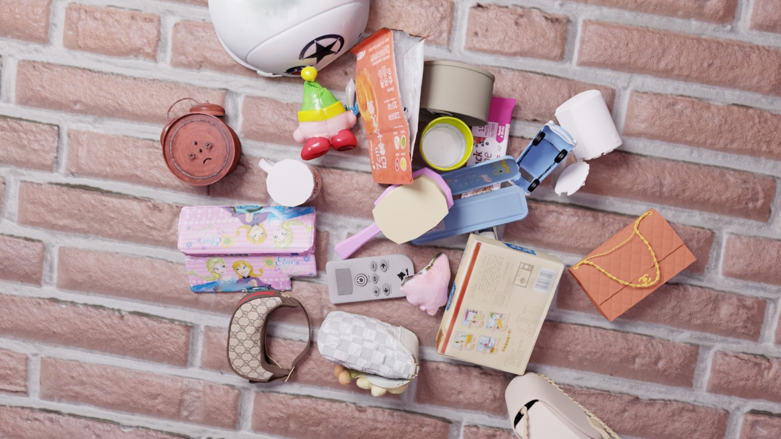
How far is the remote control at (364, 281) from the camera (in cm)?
96.9
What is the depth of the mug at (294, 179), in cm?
92.2
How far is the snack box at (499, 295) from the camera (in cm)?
93.3
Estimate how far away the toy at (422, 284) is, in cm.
94.9
